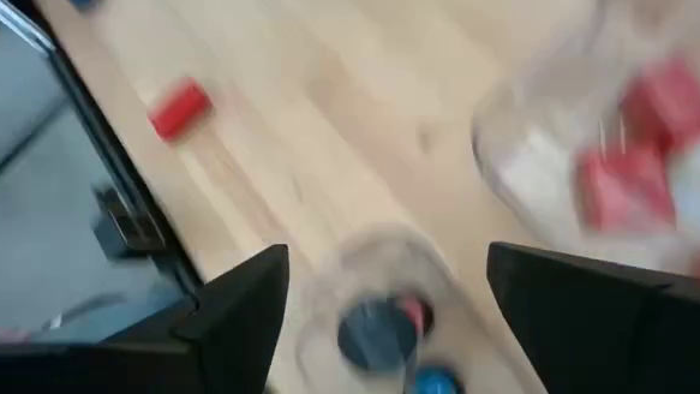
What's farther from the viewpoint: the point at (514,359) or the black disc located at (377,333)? point at (514,359)
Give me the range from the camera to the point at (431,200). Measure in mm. 326
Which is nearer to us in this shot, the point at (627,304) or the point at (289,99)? point at (627,304)
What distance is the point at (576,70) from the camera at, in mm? 310
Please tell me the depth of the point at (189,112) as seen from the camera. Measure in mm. 398
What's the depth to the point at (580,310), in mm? 69
